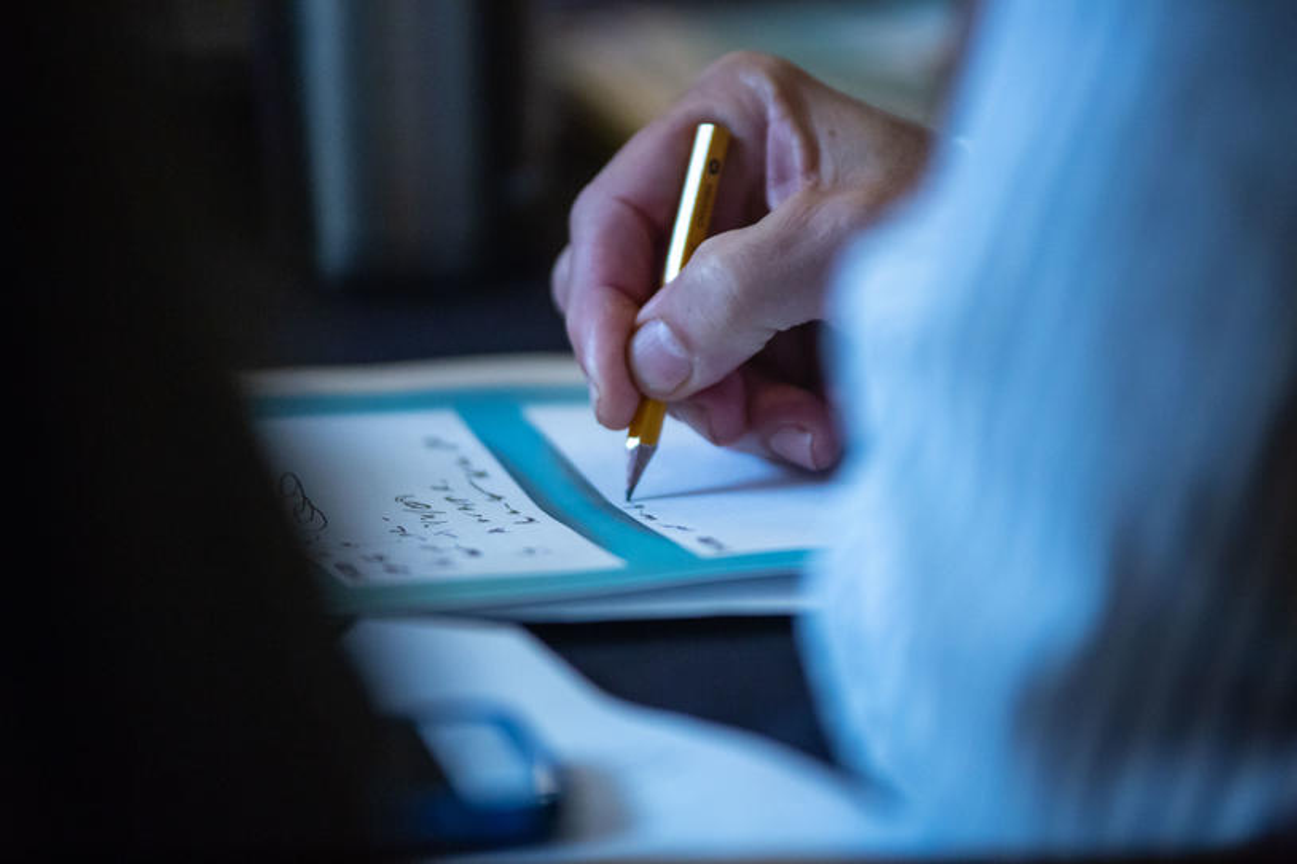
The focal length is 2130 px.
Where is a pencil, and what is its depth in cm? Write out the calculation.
Pixel: (674, 260)
Endpoints: (626, 499), (713, 123)
Apparent size = √((713 - 626)² + (499 - 123)²) = 386 px
Actual size ≈ 8.7 cm
Distance = focal length · actual size / apparent size = 2130 · 8.7 / 386 = 48.0 cm
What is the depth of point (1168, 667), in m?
0.306
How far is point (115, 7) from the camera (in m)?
0.252
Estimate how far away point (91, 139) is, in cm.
25.3
